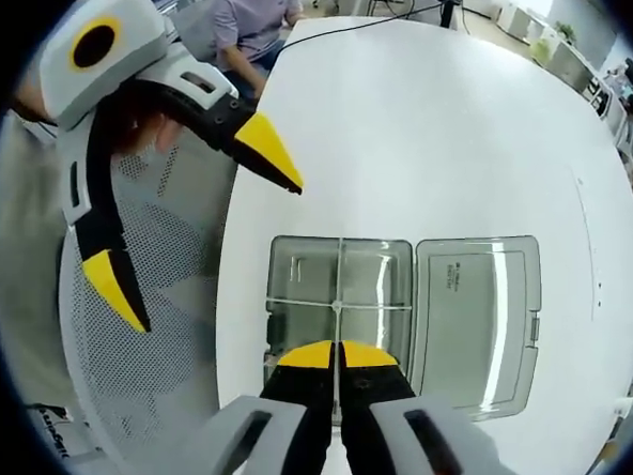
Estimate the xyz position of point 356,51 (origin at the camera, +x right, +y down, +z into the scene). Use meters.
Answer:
(0.070, -0.353, 0.315)

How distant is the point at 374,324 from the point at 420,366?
0.203 ft

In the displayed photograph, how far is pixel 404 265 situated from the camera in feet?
0.614

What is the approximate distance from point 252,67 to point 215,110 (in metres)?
0.930

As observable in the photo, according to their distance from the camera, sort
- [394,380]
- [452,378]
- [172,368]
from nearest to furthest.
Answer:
1. [394,380]
2. [452,378]
3. [172,368]

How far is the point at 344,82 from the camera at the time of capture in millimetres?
290

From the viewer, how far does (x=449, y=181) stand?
226mm

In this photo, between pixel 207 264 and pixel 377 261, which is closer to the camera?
pixel 377 261

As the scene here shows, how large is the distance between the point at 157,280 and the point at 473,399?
0.335 m

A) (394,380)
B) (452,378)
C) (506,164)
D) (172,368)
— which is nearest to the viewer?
(394,380)

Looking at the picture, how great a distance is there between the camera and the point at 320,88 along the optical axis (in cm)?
29.3

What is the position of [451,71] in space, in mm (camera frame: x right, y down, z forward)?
(248, -316, 279)

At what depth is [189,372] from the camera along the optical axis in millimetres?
207

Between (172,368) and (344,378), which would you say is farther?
(172,368)

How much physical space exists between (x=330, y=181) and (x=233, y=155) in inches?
5.78

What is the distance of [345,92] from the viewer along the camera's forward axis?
28.3 cm

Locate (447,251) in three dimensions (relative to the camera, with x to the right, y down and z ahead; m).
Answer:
(0.109, 0.012, 0.166)

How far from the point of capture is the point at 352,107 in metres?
0.273

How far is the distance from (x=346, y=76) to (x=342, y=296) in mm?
329

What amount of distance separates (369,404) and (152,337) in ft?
0.807

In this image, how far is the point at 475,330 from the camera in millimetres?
141

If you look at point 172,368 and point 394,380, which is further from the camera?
point 172,368

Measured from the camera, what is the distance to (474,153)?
231 mm
